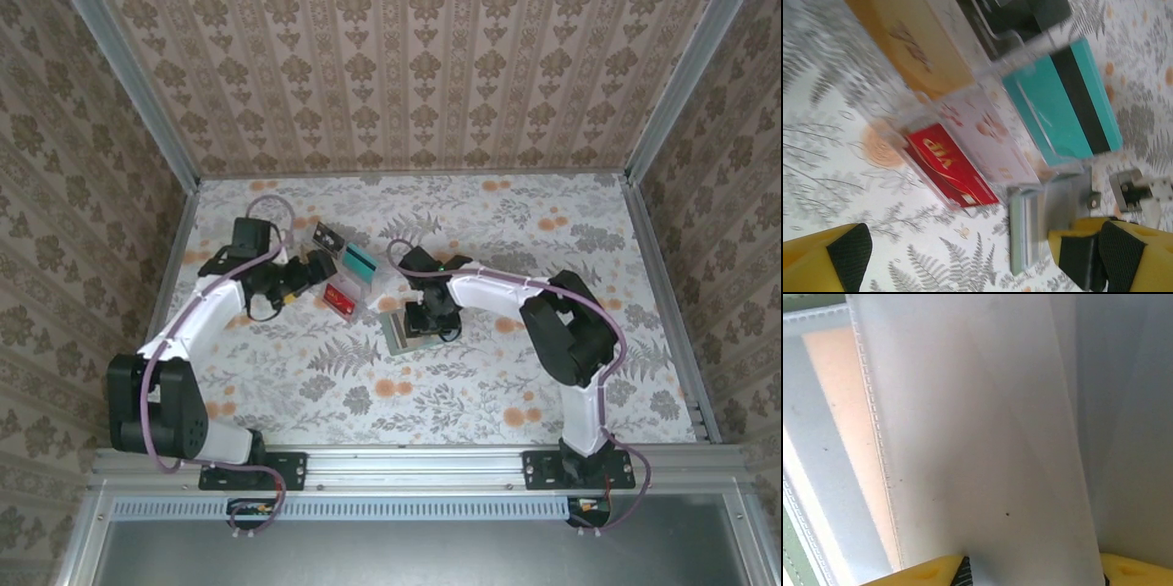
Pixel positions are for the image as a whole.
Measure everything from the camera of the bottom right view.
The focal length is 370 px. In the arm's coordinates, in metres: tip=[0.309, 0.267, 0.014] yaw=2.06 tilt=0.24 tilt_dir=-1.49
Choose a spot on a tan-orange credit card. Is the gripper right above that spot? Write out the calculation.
Tan-orange credit card: at (848, 448)
Spot straight below the gripper: (1030, 569)
Error right in the picture ≈ -0.049 m
Error up in the picture ≈ 0.029 m
Picture right, in the arm's axes = (cos(yaw), sin(yaw)) = (cos(2.06), sin(2.06)) = (-0.470, 0.883)
Picture up, in the arm's axes = (-sin(yaw), cos(yaw)) = (-0.883, -0.470)
Move = error right * picture right + error up * picture up = -0.049 * (-0.470, 0.883) + 0.029 * (-0.883, -0.470) = (-0.003, -0.057) m
Target = tip + move = (0.309, 0.267) + (-0.003, -0.057) = (0.306, 0.210) m
Length of the move = sqrt((-0.003)^2 + (-0.057)^2) = 0.057 m
Lined up (within 0.02 m)? 0.057 >= 0.02, so no
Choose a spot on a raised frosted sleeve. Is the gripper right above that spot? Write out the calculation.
Raised frosted sleeve: at (974, 411)
Spot straight below the gripper: (1030, 569)
Error right in the picture ≈ -0.012 m
Error up in the picture ≈ 0.041 m
Picture right, in the arm's axes = (cos(yaw), sin(yaw)) = (cos(2.06), sin(2.06)) = (-0.470, 0.883)
Picture up, in the arm's axes = (-sin(yaw), cos(yaw)) = (-0.883, -0.470)
Move = error right * picture right + error up * picture up = -0.012 * (-0.470, 0.883) + 0.041 * (-0.883, -0.470) = (-0.031, -0.030) m
Target = tip + move = (0.309, 0.267) + (-0.031, -0.030) = (0.278, 0.237) m
Length of the move = sqrt((-0.031)^2 + (-0.030)^2) = 0.043 m
Lined up (within 0.02 m)? 0.043 >= 0.02, so no
